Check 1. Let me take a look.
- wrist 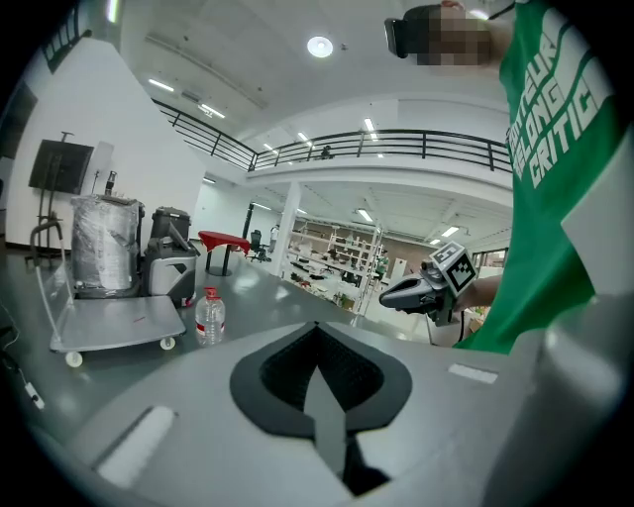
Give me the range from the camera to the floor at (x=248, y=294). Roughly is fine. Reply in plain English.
The range from the camera to the floor at (x=248, y=294) is 217 cm.
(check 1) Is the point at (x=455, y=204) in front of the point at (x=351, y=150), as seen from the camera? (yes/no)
yes
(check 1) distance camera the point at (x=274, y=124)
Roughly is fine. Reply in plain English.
The camera depth at the point at (x=274, y=124) is 419 cm.
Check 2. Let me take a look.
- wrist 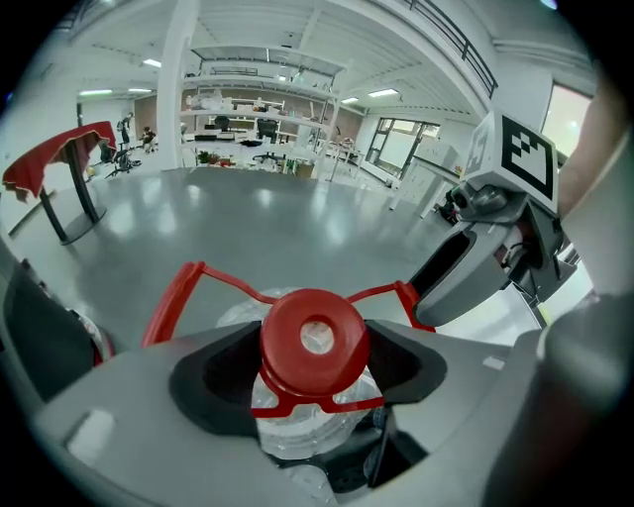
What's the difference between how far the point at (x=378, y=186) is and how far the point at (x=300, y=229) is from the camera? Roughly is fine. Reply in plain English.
Compared with the point at (x=300, y=229), the point at (x=378, y=186) is farther from the lens by 322 cm.
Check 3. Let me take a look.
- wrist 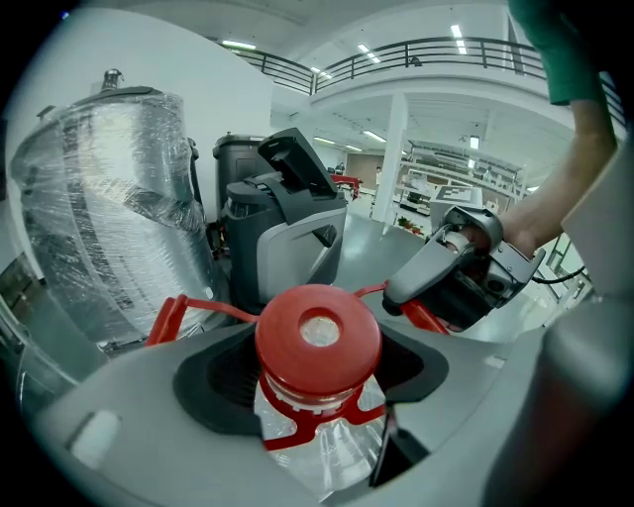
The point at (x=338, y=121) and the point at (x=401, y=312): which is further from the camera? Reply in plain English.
Comparing how far the point at (x=338, y=121) and the point at (x=401, y=312) are from the camera, the farther is the point at (x=338, y=121).
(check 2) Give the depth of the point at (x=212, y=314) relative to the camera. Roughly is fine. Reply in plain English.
From where the picture was taken, the point at (x=212, y=314) is about 46 cm away.
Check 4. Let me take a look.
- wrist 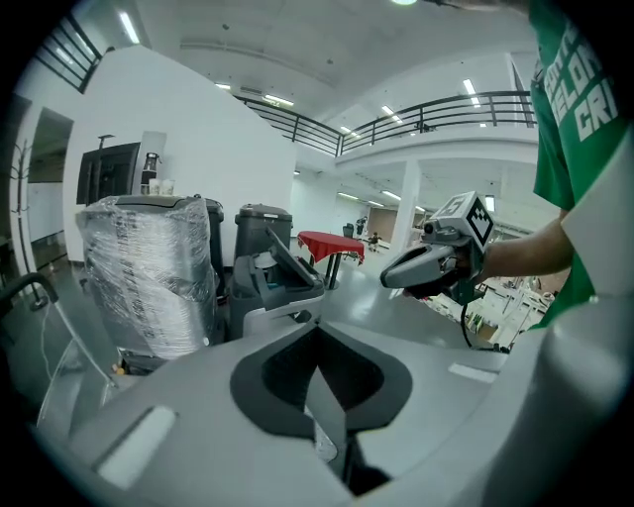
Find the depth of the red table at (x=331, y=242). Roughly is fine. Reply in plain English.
Looking through the camera, the red table at (x=331, y=242) is about 178 cm away.
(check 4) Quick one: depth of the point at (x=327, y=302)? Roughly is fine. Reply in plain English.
The camera depth at the point at (x=327, y=302) is 187 cm.
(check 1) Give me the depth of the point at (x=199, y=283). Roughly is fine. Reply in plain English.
From the lens, the point at (x=199, y=283) is about 193 cm away.
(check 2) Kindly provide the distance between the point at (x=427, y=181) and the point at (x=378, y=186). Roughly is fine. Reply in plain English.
Measured point to point, the point at (x=427, y=181) and the point at (x=378, y=186) are 166 cm apart.
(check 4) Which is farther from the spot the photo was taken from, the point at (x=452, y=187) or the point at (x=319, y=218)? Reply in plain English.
Of the point at (x=452, y=187) and the point at (x=319, y=218), the camera is farther from the point at (x=319, y=218).
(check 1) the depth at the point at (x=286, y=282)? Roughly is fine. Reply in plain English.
The z-distance from the camera to the point at (x=286, y=282) is 322 cm.
